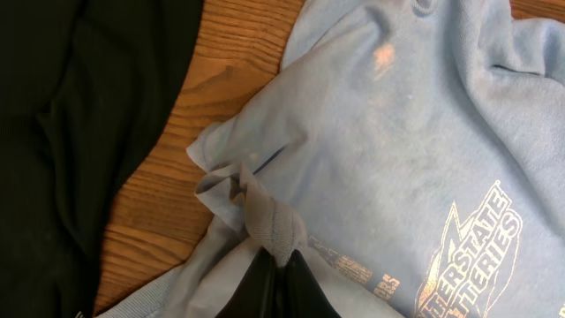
Question: Find the depth of the point at x=497, y=276. (in inches) Number only.
Answer: 7.6

Question: Where in the image do you see any shirt, and how far from the camera (in inches)?
Answer: x=415, y=132, 7.3 in

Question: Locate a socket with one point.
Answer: no socket in view

Question: Tell me the distance from the camera to the point at x=366, y=65. (in inches) Number only.
Answer: 7.2

